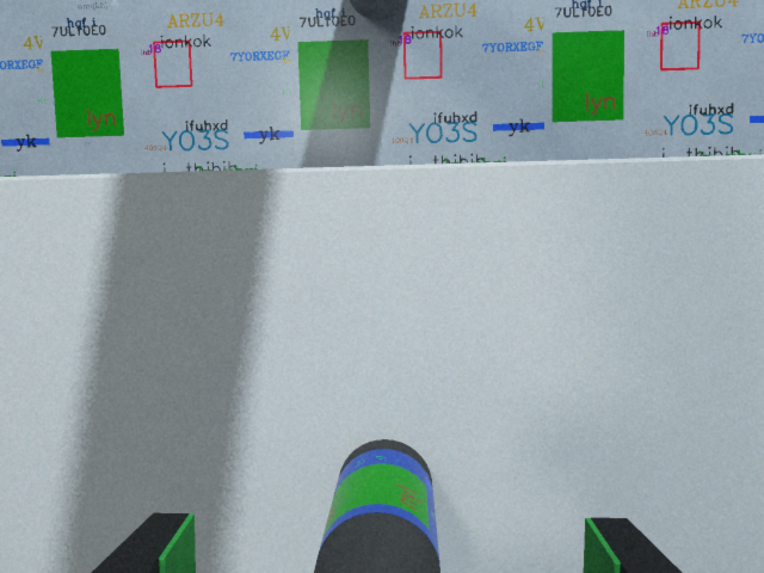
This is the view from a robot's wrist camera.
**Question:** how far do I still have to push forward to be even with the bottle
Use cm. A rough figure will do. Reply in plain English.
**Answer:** 13cm.

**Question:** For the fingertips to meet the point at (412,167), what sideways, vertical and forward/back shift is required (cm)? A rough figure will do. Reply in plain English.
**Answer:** Estimate: 1cm to the right, 9cm up and 22cm forward.

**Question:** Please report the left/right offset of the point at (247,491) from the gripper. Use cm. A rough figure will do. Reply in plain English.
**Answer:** Just about 7cm to the left.

